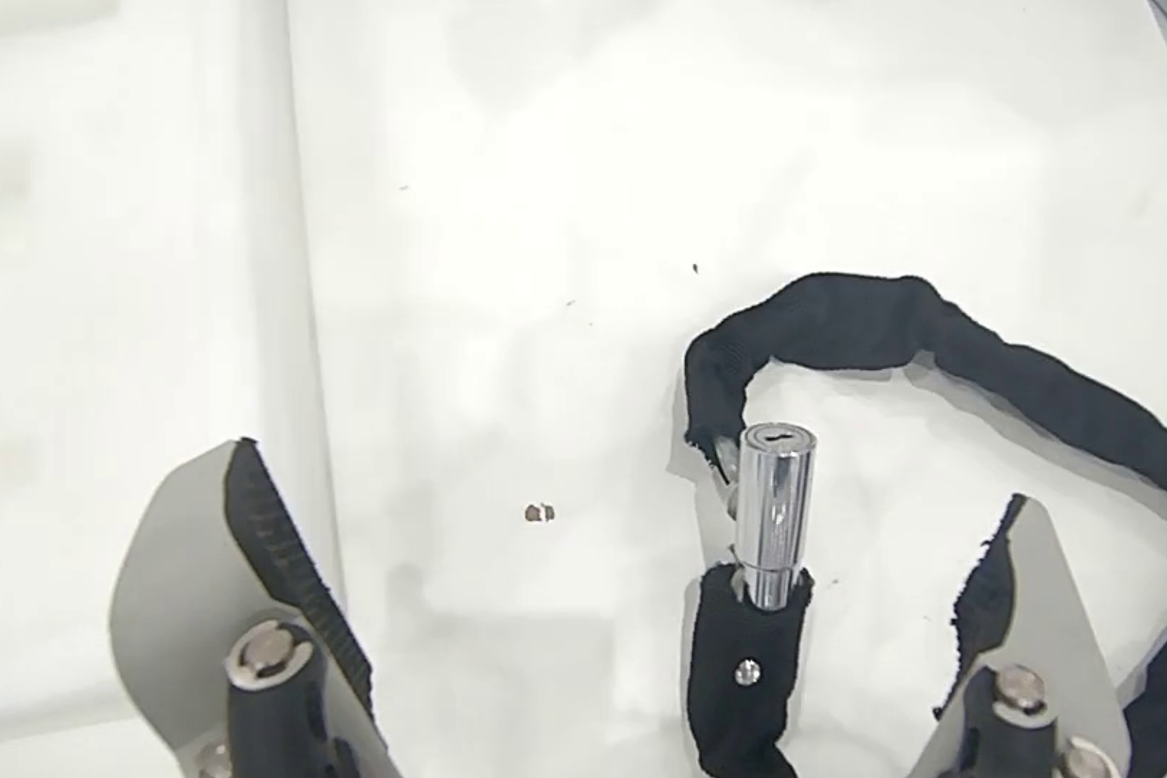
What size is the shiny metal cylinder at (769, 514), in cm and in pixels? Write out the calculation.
Physical size: about 4.8 cm
Opposite edges: (760, 607), (779, 424)
Size in the image = sqrt((779 - 760)^2 + (607 - 424)^2) = 184 px
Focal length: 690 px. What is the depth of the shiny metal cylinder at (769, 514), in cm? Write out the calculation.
Distance from the camera = focal length * physical size / size in the image = 690 * 4.8 / 184 = 18.0 cm
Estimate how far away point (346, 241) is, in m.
0.242
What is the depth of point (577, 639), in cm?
20.8
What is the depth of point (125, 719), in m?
0.189
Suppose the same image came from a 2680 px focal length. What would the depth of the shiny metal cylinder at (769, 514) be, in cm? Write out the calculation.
Distance from the camera = focal length * physical size / size in the image = 2680 * 4.8 / 184 = 69.9 cm
